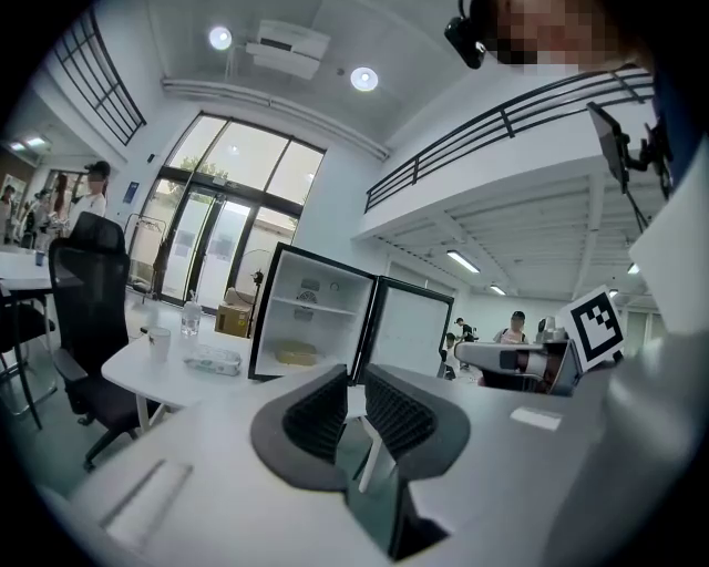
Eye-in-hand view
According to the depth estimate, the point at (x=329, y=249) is three hundred twenty-six centimetres from the camera.
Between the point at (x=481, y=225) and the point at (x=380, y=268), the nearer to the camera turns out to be the point at (x=481, y=225).
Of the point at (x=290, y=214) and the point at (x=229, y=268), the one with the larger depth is the point at (x=290, y=214).
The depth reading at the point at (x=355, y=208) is three hundred forty-four centimetres.
